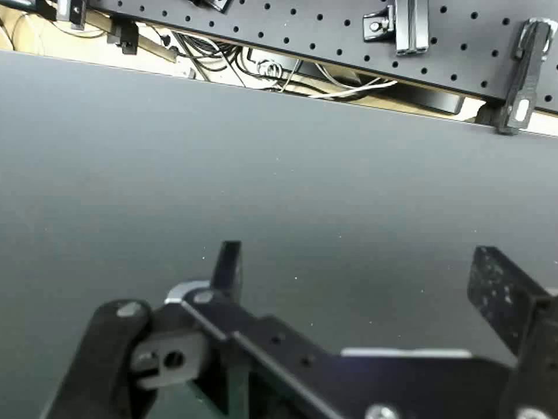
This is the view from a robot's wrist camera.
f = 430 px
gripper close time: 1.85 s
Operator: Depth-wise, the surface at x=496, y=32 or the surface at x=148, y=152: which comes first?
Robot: The surface at x=496, y=32.
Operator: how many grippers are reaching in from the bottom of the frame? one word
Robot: One
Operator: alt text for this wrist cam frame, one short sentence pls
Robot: A black robot gripper hovers over a bare dark grey surface, with cables and a perforated panel along the top.
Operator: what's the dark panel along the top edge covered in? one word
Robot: Holes
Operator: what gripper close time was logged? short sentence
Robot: The logged gripper close time is 1.85 s.
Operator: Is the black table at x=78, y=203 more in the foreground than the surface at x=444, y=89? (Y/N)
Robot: N.
